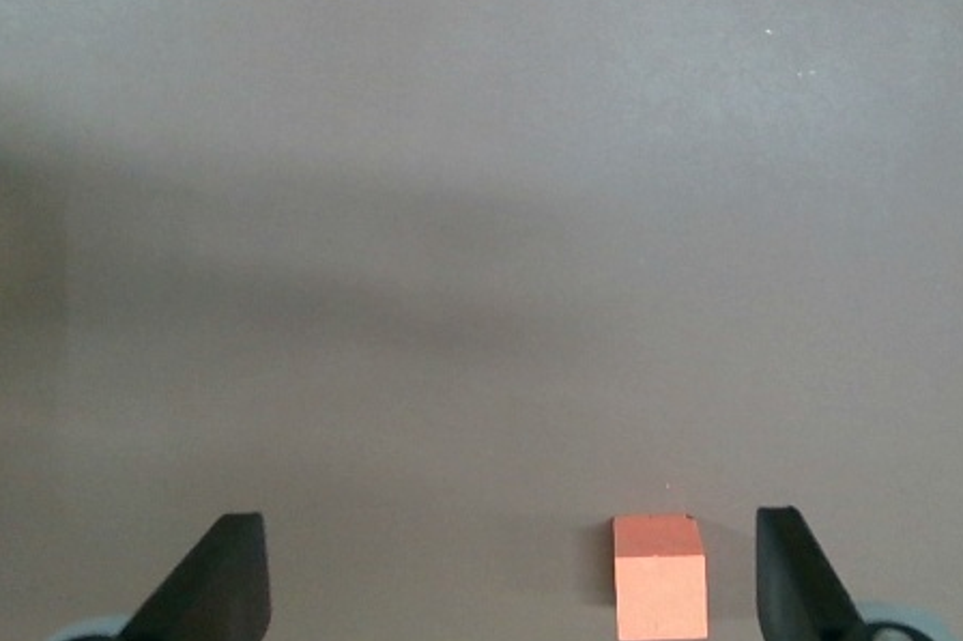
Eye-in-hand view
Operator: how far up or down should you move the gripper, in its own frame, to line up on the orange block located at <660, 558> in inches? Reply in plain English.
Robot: That's 8.3 in down, gripper frame.
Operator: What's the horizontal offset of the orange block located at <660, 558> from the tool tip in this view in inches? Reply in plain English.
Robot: Approximately 3.0 in right.
